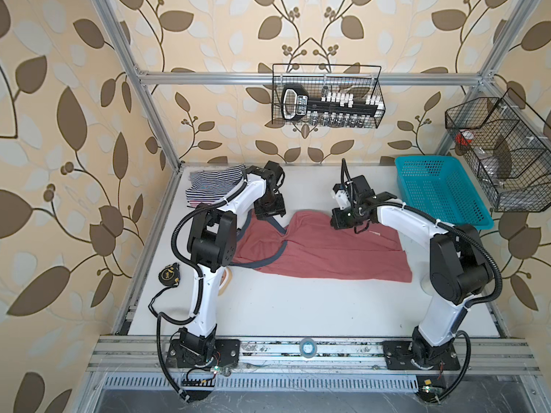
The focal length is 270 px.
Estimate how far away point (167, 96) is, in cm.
101.1
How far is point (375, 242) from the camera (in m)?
0.972
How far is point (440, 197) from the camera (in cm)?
111.1
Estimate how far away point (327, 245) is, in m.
0.969
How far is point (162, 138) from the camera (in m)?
1.124
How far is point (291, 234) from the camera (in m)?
0.988
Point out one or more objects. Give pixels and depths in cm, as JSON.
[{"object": "black handled tool in basket", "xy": [295, 102], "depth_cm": 84.7}, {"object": "grey ring on rail", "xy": [308, 347], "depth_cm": 76.6}, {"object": "aluminium base rail", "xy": [499, 370], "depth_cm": 74.8}, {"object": "black yellow tape measure", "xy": [170, 275], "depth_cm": 87.5}]
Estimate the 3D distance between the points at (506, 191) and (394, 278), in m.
0.423
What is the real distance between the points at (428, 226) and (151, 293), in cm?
83.8
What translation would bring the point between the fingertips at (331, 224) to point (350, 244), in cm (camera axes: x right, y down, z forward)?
7.2, 7.6, 2.9
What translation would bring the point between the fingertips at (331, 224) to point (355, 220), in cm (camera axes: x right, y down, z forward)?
4.7, -2.8, -14.6
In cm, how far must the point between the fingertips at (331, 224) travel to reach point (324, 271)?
16.3
